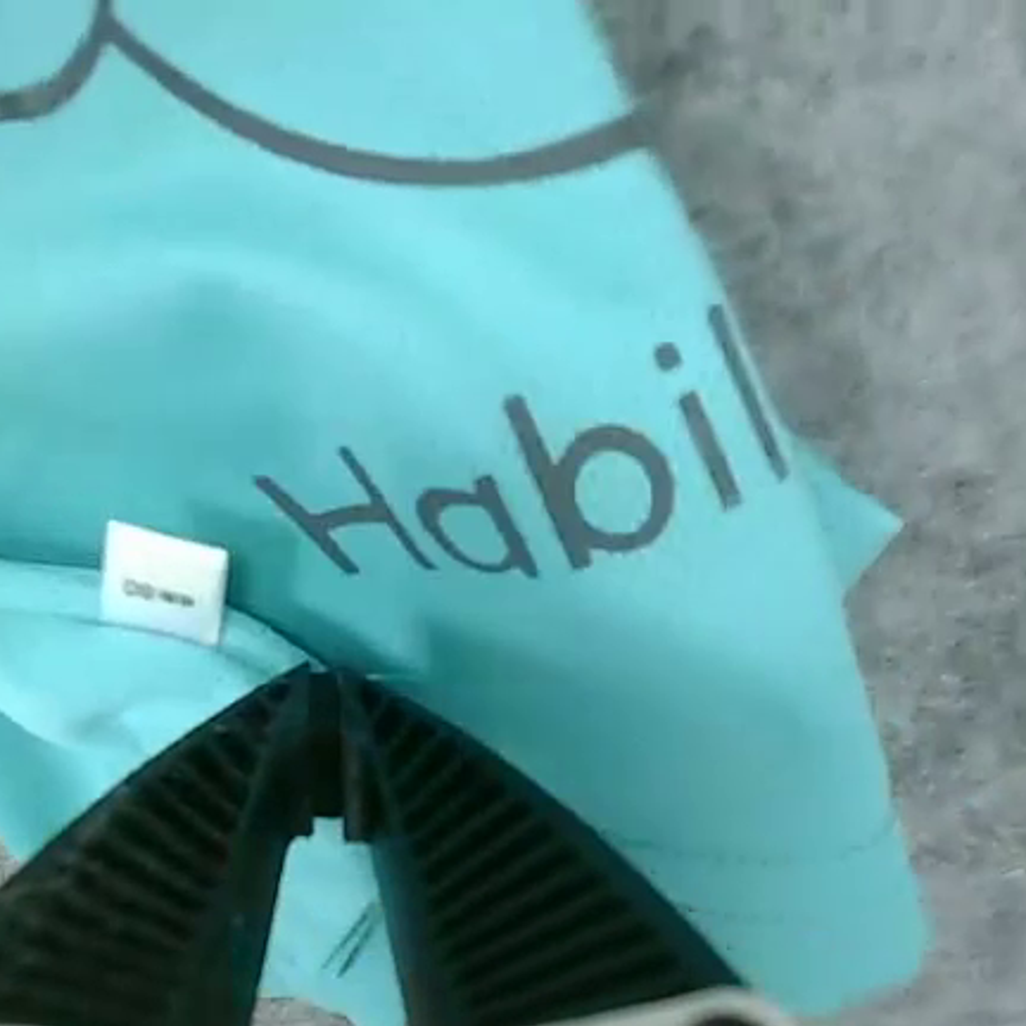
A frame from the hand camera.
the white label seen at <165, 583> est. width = 0.6 inches
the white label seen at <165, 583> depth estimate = 5.5 inches
